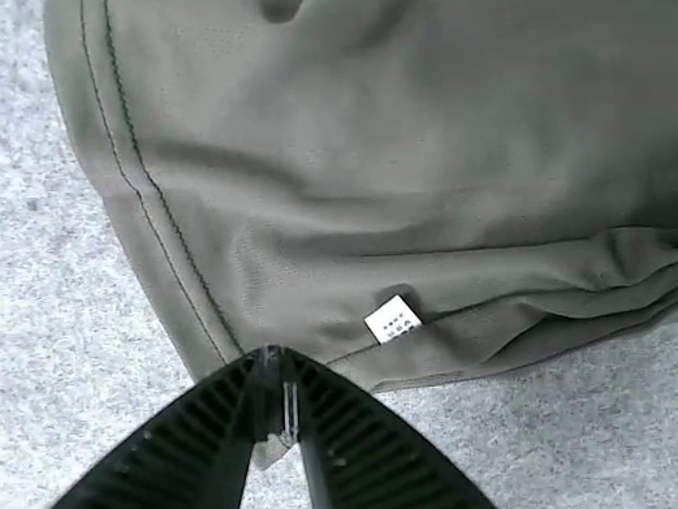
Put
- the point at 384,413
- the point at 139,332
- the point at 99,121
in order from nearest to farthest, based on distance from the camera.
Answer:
the point at 384,413, the point at 99,121, the point at 139,332

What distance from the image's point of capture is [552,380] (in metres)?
0.230

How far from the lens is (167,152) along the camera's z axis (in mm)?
188

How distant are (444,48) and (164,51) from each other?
8.3cm

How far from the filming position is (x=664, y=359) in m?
0.225

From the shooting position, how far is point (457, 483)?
88mm

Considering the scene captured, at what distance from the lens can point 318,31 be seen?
0.177 m

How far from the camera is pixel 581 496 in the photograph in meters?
0.253

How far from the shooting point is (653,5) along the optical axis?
0.177 metres

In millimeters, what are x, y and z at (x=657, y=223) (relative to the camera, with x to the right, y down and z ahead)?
(104, -10, 202)

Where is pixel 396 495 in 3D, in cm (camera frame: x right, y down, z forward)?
(0.8, 3.5, 8.6)

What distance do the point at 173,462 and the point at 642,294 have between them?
0.581ft

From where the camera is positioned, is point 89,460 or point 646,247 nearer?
point 646,247

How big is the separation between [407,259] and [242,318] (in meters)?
0.063

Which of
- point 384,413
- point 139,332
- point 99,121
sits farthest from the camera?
point 139,332

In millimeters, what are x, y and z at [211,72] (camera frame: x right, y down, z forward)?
(-39, -55, 180)

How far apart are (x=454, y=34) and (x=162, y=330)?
141mm

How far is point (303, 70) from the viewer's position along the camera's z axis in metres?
0.181

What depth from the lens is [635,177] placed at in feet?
0.640

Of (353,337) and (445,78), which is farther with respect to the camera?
(353,337)

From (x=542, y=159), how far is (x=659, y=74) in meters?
0.039

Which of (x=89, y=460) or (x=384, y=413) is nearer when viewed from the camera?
(x=384, y=413)

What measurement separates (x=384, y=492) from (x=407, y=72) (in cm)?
13.2
